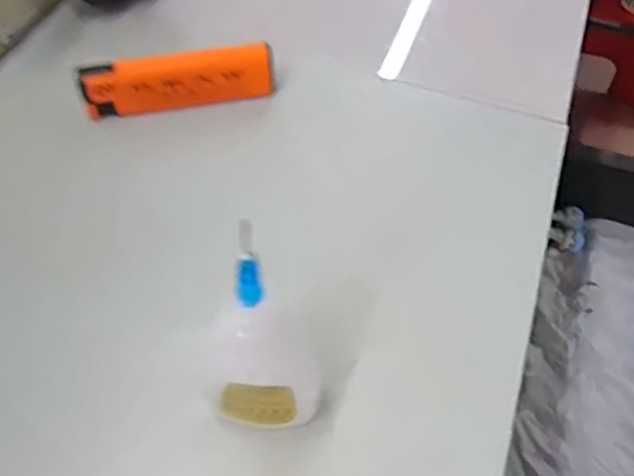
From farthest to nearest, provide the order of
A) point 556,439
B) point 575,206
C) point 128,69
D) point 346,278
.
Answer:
1. point 575,206
2. point 556,439
3. point 128,69
4. point 346,278

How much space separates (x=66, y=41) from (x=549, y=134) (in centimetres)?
22.7

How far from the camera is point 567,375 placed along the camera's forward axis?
1.942 ft

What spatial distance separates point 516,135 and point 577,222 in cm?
45.2

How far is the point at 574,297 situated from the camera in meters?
0.636

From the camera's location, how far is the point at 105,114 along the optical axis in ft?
0.870

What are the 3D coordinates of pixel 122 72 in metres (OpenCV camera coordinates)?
(-0.079, -0.068, 0.254)

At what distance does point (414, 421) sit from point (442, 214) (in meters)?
0.087

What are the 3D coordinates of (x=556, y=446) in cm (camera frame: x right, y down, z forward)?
(21.1, 18.4, 54.9)

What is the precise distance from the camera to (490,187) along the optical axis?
0.839 feet

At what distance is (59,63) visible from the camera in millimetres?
289

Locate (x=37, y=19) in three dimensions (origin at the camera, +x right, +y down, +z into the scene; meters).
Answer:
(-0.133, -0.104, 0.295)

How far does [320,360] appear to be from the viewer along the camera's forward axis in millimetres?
205

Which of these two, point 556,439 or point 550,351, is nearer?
point 556,439

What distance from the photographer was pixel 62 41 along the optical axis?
29.6 cm

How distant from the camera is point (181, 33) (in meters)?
0.313

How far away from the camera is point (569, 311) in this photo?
0.631 metres

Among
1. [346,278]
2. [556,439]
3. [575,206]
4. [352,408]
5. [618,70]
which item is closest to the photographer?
[352,408]

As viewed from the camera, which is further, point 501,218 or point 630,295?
point 630,295

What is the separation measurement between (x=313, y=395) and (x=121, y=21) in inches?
8.45

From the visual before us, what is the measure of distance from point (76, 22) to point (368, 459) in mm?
244

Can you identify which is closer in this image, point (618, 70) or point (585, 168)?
point (585, 168)

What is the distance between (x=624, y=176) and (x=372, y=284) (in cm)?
51.5
